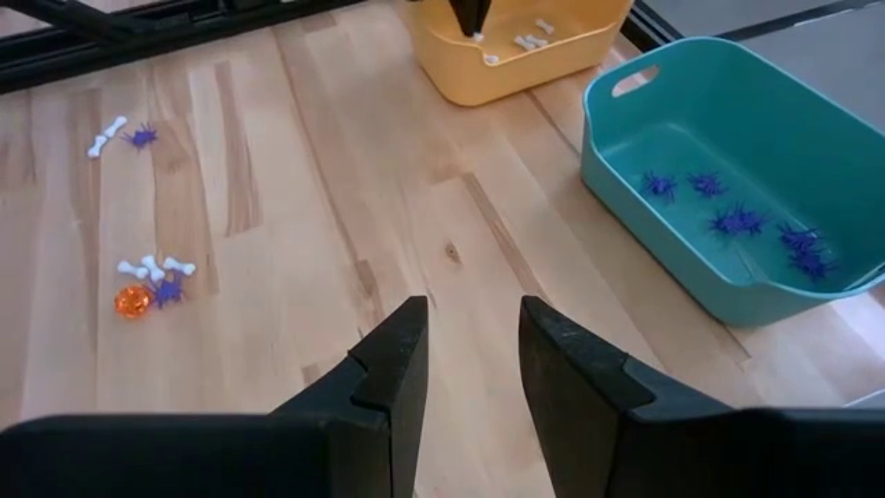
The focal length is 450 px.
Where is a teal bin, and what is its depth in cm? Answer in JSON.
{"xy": [733, 166], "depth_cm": 36.7}
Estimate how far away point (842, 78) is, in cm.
170.1
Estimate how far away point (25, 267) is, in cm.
34.9
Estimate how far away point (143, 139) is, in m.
0.42
